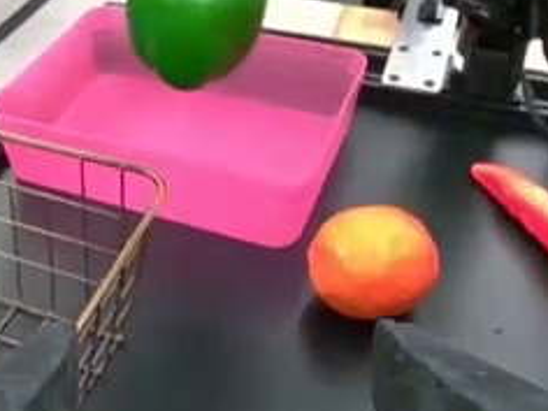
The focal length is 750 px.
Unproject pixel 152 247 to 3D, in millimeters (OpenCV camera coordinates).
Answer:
(-90, 30, 540)

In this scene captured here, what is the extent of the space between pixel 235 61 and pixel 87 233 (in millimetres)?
190

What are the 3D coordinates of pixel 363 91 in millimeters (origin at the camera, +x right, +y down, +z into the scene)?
(76, -101, 692)

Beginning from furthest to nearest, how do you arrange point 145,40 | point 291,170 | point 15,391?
point 291,170
point 145,40
point 15,391

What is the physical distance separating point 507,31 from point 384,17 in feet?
0.60

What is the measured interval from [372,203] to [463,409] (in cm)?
51.1

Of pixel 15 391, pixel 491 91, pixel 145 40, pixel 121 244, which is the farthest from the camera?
pixel 491 91

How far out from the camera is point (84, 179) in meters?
0.56

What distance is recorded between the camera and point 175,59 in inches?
16.42

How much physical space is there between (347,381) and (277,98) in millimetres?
284

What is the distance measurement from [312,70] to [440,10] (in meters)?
0.21

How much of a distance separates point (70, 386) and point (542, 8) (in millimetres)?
596

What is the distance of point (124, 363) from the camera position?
461 millimetres

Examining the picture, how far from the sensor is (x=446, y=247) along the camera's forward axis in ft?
1.83

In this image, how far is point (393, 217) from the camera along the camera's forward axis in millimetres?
478

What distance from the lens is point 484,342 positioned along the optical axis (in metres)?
0.49

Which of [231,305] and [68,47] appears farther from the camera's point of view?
[68,47]

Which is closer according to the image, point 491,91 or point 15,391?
point 15,391

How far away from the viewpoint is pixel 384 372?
10.3 cm

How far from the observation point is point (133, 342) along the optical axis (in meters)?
0.47

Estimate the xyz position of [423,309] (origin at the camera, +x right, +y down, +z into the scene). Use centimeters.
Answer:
(9.5, 6.9, 51.1)

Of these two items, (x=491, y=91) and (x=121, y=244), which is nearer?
(x=121, y=244)

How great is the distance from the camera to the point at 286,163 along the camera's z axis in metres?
0.61
